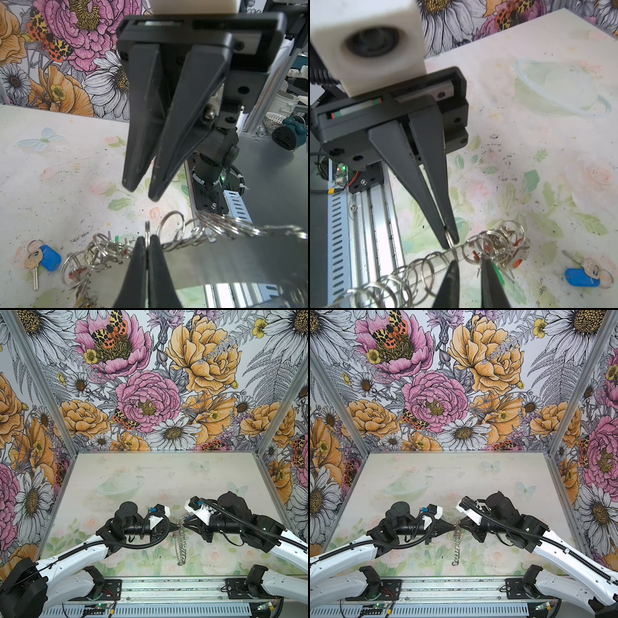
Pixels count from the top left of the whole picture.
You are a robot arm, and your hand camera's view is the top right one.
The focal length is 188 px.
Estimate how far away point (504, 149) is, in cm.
40.5
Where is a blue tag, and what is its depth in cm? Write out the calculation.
Position in the image: (581, 276)
Opposite edges: (565, 277), (593, 278)
Apparent size = sqrt((593 - 565)^2 + (278 - 277)^2) = 28 px
Actual size: about 4.2 cm
Depth = focal length * actual size / apparent size = 188 * 4.2 / 28 = 28.2 cm
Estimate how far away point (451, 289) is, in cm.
7.1
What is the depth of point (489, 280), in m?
0.075
